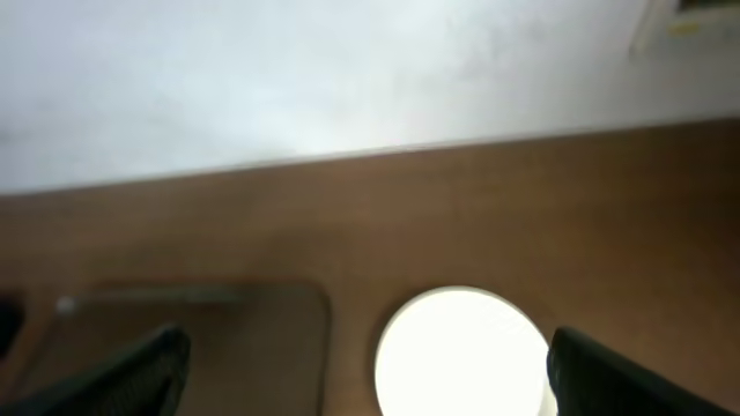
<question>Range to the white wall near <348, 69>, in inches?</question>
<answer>21.4 inches</answer>
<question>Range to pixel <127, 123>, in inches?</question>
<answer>24.1 inches</answer>
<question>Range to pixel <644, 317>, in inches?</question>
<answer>16.9 inches</answer>
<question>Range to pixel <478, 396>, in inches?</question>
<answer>15.4 inches</answer>
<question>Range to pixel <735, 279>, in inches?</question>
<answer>17.5 inches</answer>
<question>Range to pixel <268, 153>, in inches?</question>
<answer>26.2 inches</answer>
